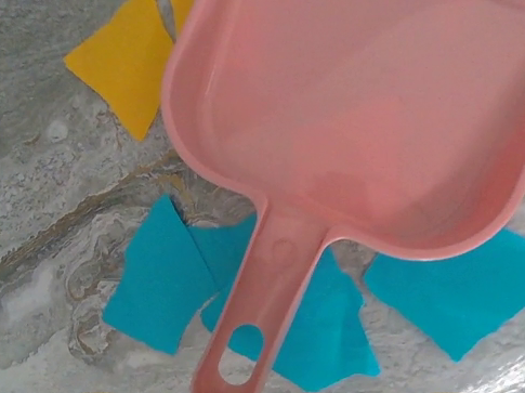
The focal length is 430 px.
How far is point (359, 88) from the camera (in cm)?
17.7
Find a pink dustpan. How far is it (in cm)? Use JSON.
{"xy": [382, 122], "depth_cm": 17.7}
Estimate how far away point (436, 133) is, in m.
0.17
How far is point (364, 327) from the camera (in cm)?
18.6
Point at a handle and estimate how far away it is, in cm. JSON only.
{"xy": [286, 246], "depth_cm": 15.8}
